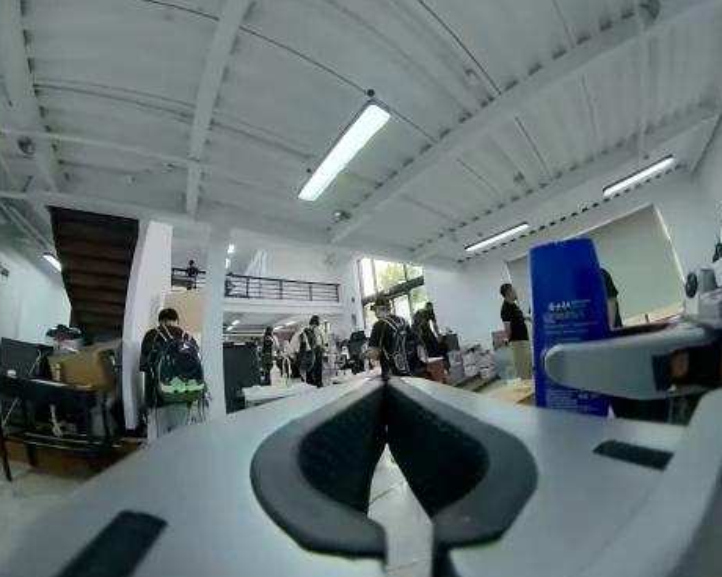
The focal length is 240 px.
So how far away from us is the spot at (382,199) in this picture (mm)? Roughly 2472 mm.
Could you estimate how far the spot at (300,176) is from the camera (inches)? I'd estimate 88.4 in.
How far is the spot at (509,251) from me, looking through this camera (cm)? That's 447.4 cm.
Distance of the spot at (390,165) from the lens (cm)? Maybe 218.3 cm.
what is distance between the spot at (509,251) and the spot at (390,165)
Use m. 3.734 m or so.
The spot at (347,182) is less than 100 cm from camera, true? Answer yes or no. no
